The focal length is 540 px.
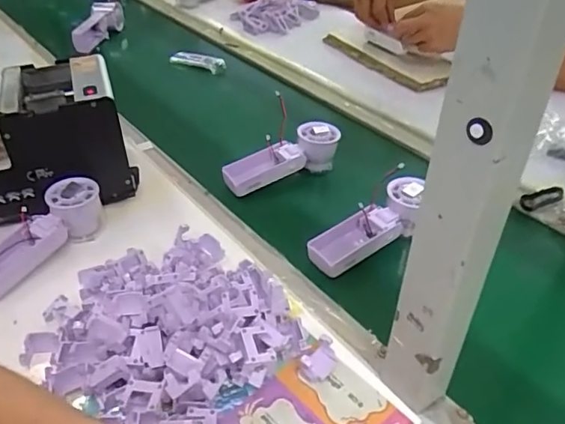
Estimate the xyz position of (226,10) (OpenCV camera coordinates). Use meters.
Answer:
(-0.134, -0.479, 1.269)

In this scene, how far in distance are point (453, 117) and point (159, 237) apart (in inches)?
14.78

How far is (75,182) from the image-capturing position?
0.602 m

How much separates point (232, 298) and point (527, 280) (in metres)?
0.419

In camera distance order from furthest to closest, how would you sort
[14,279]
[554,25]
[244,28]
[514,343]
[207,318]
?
[244,28]
[514,343]
[14,279]
[207,318]
[554,25]

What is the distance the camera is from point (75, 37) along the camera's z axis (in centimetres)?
107.4

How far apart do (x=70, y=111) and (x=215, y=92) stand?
0.441 meters

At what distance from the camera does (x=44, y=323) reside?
0.515 metres

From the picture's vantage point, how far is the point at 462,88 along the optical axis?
0.293m

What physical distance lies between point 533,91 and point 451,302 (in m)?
0.154

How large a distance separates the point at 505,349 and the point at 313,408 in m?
0.380

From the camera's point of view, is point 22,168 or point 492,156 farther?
point 22,168

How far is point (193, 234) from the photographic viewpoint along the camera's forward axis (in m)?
0.582

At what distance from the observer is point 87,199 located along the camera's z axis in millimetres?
590

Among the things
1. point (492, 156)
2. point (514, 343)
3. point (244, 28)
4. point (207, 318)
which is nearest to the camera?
point (492, 156)

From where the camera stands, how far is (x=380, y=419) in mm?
439

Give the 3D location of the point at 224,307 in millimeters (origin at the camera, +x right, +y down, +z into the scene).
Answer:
(-50, 83, 462)

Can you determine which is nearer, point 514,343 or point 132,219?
point 132,219

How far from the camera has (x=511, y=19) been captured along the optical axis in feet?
0.866

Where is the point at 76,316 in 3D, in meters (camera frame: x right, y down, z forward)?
(-0.192, 0.097, 0.489)

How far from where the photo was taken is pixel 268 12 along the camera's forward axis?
1.132m

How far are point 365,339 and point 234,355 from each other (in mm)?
141

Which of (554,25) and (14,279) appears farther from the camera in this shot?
(14,279)
